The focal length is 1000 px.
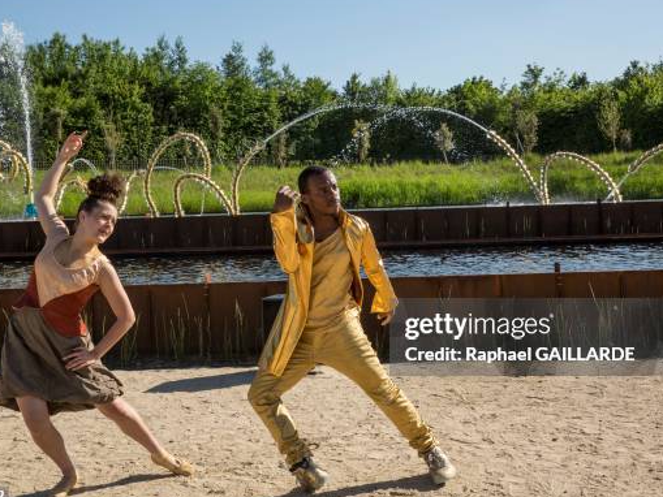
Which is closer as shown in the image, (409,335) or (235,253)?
(409,335)

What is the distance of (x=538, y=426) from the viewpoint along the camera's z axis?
18.4ft

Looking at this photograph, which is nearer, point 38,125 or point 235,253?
point 235,253

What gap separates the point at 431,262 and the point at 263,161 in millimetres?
24235

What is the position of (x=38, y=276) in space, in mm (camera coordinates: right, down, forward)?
(-1285, 123, 4350)

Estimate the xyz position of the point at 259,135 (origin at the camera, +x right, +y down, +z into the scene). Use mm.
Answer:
(-3475, -5464, 48269)

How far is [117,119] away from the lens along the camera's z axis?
147 ft

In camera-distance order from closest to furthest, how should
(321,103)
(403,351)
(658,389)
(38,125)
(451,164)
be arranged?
(658,389)
(403,351)
(451,164)
(38,125)
(321,103)

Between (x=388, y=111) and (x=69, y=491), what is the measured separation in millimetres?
44766

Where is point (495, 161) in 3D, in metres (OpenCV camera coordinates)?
(5.48, -2.89, 33.36)

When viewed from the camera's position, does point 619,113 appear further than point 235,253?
Yes

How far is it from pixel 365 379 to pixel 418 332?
368 cm

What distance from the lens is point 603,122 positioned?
37613 mm

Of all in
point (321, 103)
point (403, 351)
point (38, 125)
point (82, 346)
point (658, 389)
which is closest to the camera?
point (82, 346)

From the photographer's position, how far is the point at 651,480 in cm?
460

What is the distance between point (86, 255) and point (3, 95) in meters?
44.6

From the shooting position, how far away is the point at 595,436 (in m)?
5.37

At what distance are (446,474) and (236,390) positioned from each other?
8.14ft

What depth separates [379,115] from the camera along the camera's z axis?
48.9 metres

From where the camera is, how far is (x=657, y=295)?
823 cm

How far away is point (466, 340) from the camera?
8.11 m

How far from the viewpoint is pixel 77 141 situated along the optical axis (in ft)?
15.4

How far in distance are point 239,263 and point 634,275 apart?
9.66 m
